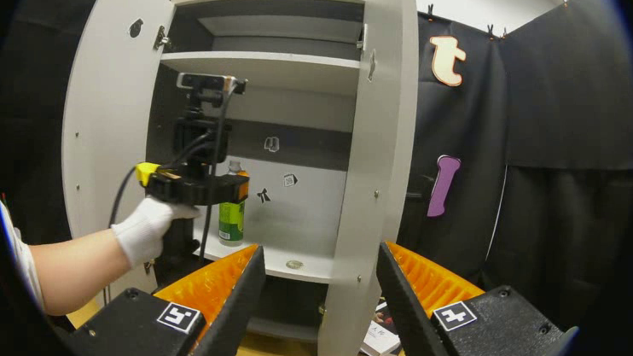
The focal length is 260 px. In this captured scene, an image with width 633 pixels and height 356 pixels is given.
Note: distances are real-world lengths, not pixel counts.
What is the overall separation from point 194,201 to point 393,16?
0.305 meters

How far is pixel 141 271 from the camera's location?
0.483 metres

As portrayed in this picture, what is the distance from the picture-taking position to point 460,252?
3.396ft

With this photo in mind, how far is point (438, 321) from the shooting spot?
0.070 metres

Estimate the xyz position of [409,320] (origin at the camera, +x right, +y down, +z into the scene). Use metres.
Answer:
(0.039, 0.071, 0.088)

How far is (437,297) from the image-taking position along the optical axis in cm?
9.1

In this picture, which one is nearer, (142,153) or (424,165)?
(142,153)

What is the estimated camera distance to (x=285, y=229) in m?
0.746

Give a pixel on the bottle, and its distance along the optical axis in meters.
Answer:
(232,215), 0.545 meters

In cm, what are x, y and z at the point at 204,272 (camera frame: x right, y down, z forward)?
(-5.8, 5.7, 11.6)

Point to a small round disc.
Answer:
(295, 265)

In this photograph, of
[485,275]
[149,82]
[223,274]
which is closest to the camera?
[223,274]

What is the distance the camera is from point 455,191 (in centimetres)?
100.4

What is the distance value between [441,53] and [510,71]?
0.399 m

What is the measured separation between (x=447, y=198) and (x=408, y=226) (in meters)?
0.221

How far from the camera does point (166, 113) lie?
55.3cm

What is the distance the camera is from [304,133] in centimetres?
69.7

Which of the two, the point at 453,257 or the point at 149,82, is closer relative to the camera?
the point at 149,82

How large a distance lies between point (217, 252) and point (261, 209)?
0.241 m
